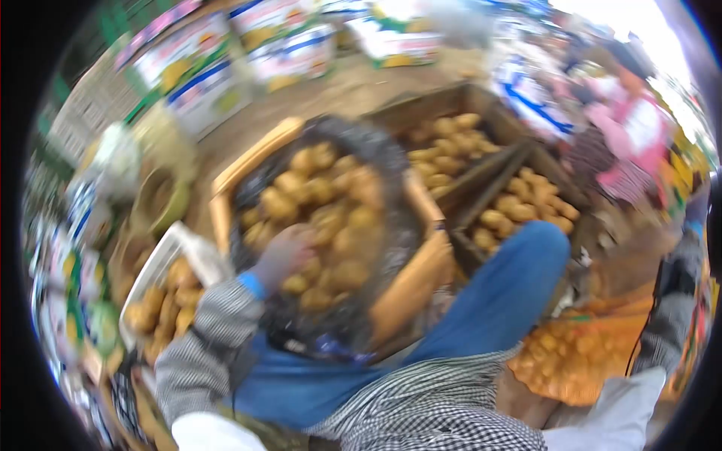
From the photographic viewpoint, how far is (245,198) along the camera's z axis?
50.0 centimetres

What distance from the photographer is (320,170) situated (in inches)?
24.00

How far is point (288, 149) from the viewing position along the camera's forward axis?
548 mm

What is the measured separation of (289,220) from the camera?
1.747 ft

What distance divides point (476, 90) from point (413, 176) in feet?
2.531

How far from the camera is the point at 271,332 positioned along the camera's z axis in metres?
0.375

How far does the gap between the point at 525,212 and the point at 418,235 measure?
558 millimetres

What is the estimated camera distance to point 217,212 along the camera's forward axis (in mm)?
464

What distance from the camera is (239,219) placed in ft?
1.620

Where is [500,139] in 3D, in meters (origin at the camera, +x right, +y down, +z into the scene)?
(0.598, -0.406, 0.927)

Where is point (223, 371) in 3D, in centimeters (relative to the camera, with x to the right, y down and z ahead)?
(-20.5, 19.8, 21.6)

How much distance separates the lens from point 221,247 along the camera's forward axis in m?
0.437

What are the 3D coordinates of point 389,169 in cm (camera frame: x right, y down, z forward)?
(3.6, -13.1, 53.3)

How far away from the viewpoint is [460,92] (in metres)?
0.920
